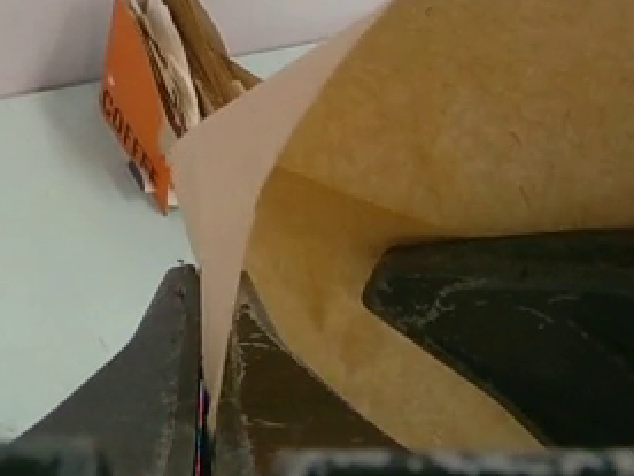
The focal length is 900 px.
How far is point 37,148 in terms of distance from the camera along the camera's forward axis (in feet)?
2.280

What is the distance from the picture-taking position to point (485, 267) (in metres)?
0.140

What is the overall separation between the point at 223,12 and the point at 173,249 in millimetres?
226

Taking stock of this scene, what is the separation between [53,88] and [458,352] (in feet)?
2.142

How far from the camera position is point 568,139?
0.419 feet

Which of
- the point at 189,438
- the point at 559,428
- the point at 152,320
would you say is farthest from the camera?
the point at 559,428

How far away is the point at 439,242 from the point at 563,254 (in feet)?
0.067

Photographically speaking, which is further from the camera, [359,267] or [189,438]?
[359,267]

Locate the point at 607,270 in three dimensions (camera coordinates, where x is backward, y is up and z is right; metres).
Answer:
(-0.131, -0.004, 0.040)

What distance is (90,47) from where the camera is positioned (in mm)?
726

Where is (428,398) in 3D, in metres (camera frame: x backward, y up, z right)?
(-0.150, -0.026, 0.018)

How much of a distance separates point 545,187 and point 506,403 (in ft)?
0.120

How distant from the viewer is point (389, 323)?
0.152 m

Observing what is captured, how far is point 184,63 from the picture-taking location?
1.990 ft

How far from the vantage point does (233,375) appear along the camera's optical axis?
0.101 m

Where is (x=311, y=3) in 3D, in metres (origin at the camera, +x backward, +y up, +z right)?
(-0.824, 0.217, -0.006)

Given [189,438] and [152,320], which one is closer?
[189,438]

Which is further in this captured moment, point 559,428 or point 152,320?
point 559,428

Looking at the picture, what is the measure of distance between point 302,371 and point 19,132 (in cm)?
64.8

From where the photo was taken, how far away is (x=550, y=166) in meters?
0.133

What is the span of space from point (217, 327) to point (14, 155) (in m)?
0.615

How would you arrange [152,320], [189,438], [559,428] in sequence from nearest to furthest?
[189,438] → [152,320] → [559,428]

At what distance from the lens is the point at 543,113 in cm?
12.6
